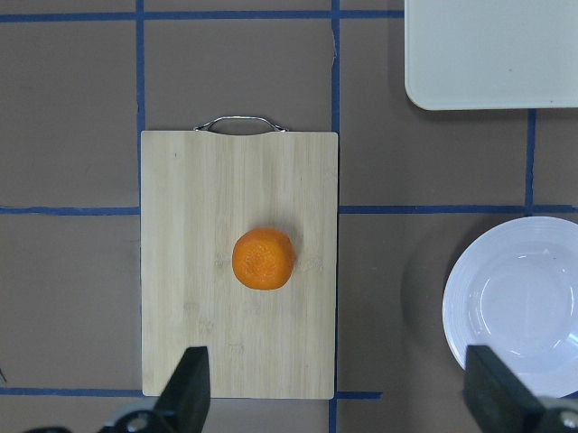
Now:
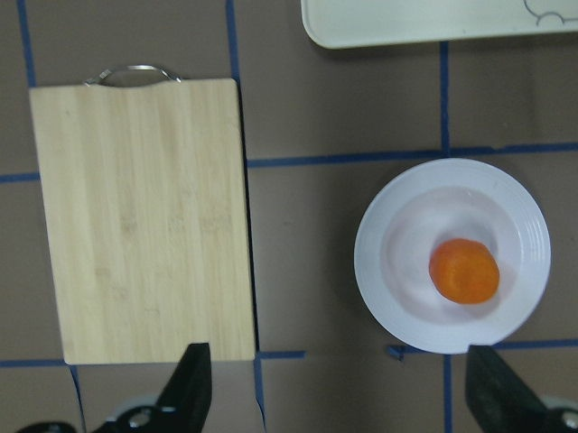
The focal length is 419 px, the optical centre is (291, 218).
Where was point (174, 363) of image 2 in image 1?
[253, 400]
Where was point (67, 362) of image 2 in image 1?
[144, 392]
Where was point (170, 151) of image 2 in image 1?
[269, 194]
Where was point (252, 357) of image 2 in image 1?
[331, 396]
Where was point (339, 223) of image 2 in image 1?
[423, 270]
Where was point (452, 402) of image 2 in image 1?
out of view
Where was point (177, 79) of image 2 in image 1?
[283, 130]
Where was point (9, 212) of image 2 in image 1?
[106, 243]
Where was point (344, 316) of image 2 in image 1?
[423, 361]
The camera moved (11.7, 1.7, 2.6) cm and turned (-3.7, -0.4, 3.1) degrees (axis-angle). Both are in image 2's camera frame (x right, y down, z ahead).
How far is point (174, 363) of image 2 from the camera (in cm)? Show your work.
Same point in image 1: (253, 400)
Lens distortion: small
Corrected for the turn = (253, 400) rotated by (3.7, 0.4, -3.1) degrees = (266, 370)
Shift in x = 266 - 174 = 92 px
Pixels from centre = 266 - 291 = -25 px
Depth = (focal length * move right - pixels from centre * move ahead) / shift = (419 * 11.7 - (-25) * 2.6) / 92 = (4902.3 - (-65)) / 92 = 4967.3 / 92 = 54.0 cm
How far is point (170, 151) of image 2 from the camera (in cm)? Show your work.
Same point in image 1: (269, 194)
Lens distortion: small
Corrected for the turn = (269, 194) rotated by (3.7, 0.4, -3.1) degrees = (270, 168)
Shift in x = 270 - 170 = 100 px
Pixels from centre = 270 - 291 = -21 px
Depth = (focal length * move right - pixels from centre * move ahead) / shift = (419 * 11.7 - (-21) * 2.6) / 100 = (4902.3 - (-54.6)) / 100 = 4956.9 / 100 = 49.6 cm
